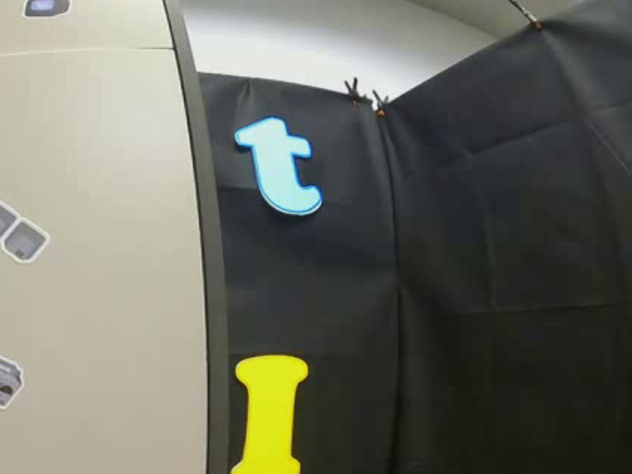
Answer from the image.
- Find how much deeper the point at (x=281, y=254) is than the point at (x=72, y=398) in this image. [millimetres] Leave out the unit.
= 802
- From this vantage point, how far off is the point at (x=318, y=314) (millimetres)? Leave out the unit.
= 1086
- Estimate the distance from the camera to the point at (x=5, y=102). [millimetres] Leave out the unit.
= 332
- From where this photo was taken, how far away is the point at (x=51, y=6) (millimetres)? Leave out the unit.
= 440
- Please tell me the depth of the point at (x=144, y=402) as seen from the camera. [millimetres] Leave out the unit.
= 309
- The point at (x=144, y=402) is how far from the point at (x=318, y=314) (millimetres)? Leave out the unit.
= 789
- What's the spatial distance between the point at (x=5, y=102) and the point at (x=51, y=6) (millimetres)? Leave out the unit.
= 205
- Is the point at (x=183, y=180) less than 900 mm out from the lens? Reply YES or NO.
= YES.
